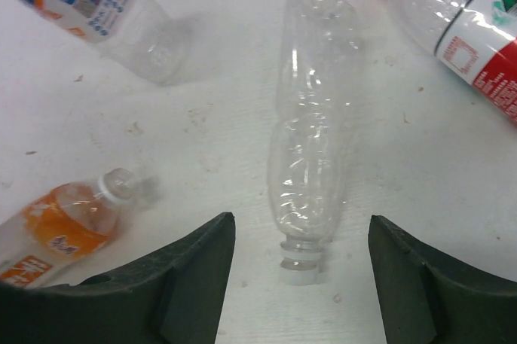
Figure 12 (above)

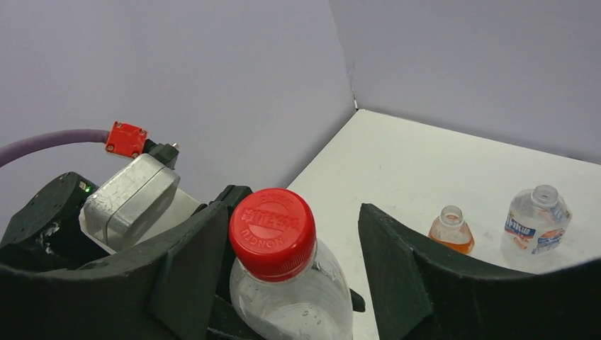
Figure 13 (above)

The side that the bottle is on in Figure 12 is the left.
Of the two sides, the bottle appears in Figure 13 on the right.
